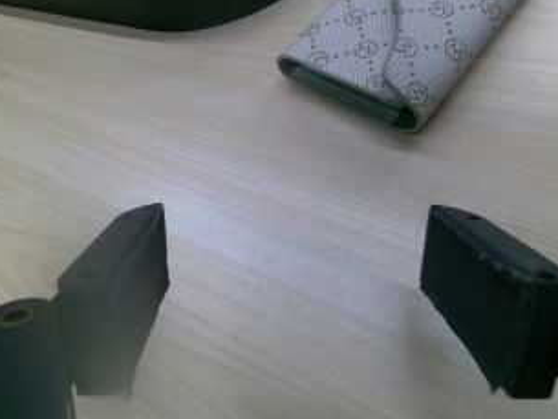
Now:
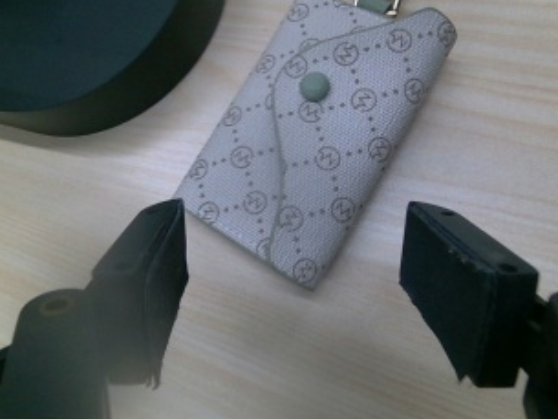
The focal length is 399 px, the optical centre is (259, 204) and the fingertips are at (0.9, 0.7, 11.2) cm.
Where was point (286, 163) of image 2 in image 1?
[402, 9]
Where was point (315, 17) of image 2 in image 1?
out of view
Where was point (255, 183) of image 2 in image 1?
[366, 35]
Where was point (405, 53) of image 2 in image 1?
out of view
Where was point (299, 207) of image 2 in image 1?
[414, 40]
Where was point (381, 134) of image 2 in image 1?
out of view
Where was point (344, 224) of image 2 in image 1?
[456, 63]
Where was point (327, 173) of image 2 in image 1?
[441, 19]
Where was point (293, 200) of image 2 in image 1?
[409, 34]
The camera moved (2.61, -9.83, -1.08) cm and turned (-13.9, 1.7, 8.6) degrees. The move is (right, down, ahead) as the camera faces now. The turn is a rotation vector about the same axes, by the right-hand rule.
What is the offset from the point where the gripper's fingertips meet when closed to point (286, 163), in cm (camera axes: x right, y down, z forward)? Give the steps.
Match in image 1: (402, 9)
Lens distortion: small
Without the rotation = (402, 9) rotated by (13.9, -1.7, -8.6) degrees = (369, -150)
Parallax in y = -150 − 163 = -313 px
Pixels from centre = -150 − 204 = -354 px
Depth = (focal length × move down − pixels from centre × move ahead) / parallax = (399 × (-9.83) − (-354) × (-1.08)) / (-313) = (-3922.17 − 382.32) / (-313) = -4304.49 / (-313) = 13.8 cm
Right of the camera = (x − centre x) × depth / focal length = (286 − 259) × 13.8 / 399 = 0.9 cm
Down from the camera = (y − centre y) × depth / focal length = (163 − 204) × 13.8 / 399 = -1.4 cm
From the fingertips = (right, down, depth) − fingertips = (0.9, -1.4, 13.8) − (0.9, 0.7, 11.2) = (0.0, -2.1, 2.6) cm
Between the fingers? no
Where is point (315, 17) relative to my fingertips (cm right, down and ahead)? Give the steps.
Match in image 1: out of view, so can't triangulate
Depth by eye ≈ 15.1 cm
Right of the camera = (x − centre x) × depth / focal length = (315 − 259) × 15.1 / 399 = 2.1 cm
Down from the camera = (y − centre y) × depth / focal length = (17 − 204) × 15.1 / 399 = -7.1 cm
From the fingertips = (right, down, depth) − fingertips = (2.1, -7.1, 15.1) − (0.9, 0.7, 11.2) = (1.2, -7.8, 3.9) cm
Between the fingers? no
